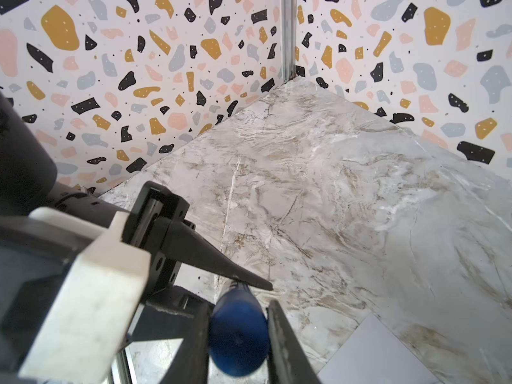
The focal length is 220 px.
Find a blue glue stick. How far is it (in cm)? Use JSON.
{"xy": [238, 341], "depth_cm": 8.0}
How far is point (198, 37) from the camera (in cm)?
55.0
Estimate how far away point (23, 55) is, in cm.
40.9
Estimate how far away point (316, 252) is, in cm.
38.6
